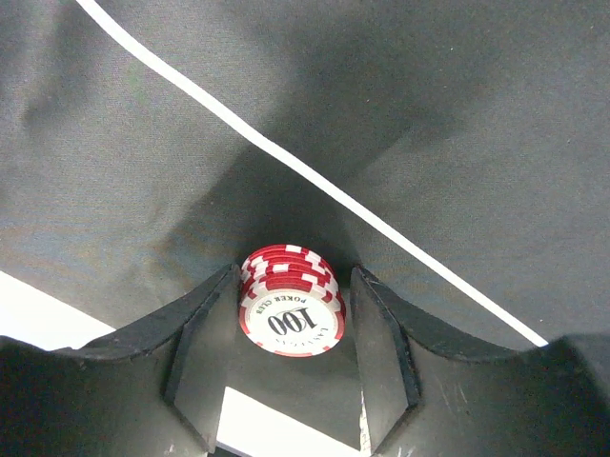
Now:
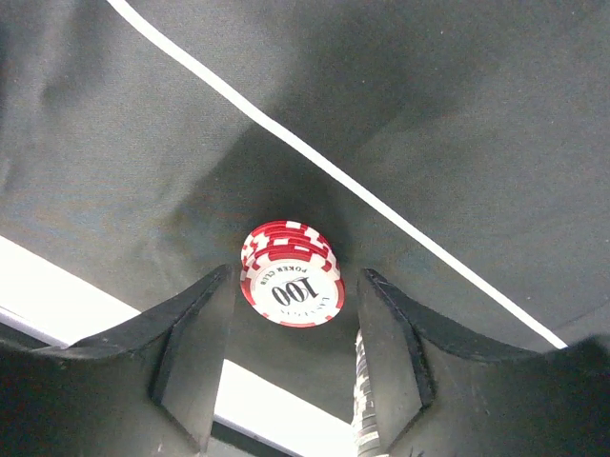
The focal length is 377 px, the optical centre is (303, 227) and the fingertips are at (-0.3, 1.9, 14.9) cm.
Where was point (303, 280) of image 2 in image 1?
[301, 310]
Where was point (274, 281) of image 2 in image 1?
[271, 310]
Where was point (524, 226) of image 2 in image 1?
[537, 247]
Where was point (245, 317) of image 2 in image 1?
[243, 343]
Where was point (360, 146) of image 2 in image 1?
[364, 167]
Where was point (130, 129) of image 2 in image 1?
[118, 151]
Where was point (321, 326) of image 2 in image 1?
[319, 355]
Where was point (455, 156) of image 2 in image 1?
[464, 177]
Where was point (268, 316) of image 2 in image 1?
[262, 345]
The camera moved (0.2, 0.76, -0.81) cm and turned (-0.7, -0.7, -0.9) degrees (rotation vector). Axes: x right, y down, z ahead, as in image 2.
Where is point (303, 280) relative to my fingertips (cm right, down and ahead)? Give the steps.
Same point in image 1: (301, 310)
Lens distortion: small
Corrected for the turn = (301, 310) rotated by (0.7, 0.7, 0.9) degrees = (304, 305)
Shift in y = 305 - 280 = 25 px
Pixels from centre = 305 - 227 = 78 px
Depth = (focal length * move down - pixels from centre * move ahead) / shift = (377 * 0.76 - 78 * (-0.81)) / 25 = (286.52 - (-63.18)) / 25 = 349.7 / 25 = 14.0 cm
Right of the camera = (x - centre x) * depth / focal length = (303 - 303) * 14.0 / 377 = 0.0 cm
Down from the camera = (y - centre y) * depth / focal length = (280 - 227) * 14.0 / 377 = 2.0 cm
From the fingertips = (right, down, depth) - fingertips = (0.0, 2.0, 14.0) - (-0.3, 1.9, 14.9) = (0.3, 0.1, -0.9) cm
Between the fingers? yes
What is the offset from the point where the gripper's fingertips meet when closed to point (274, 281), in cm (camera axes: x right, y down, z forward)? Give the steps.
Same point in image 1: (271, 310)
Lens distortion: small
Corrected for the turn = (271, 310) rotated by (0.7, 0.7, 0.9) degrees = (274, 305)
Shift in y = 305 - 281 = 24 px
Pixels from centre = 305 - 227 = 78 px
Depth = (focal length * move down - pixels from centre * move ahead) / shift = (377 * 0.76 - 78 * (-0.81)) / 24 = (286.52 - (-63.18)) / 24 = 349.7 / 24 = 14.6 cm
Right of the camera = (x - centre x) * depth / focal length = (274 - 303) * 14.6 / 377 = -1.1 cm
Down from the camera = (y - centre y) * depth / focal length = (281 - 227) * 14.6 / 377 = 2.1 cm
From the fingertips = (right, down, depth) - fingertips = (-1.1, 2.1, 14.6) - (-0.3, 1.9, 14.9) = (-0.8, 0.2, -0.3) cm
Between the fingers? yes
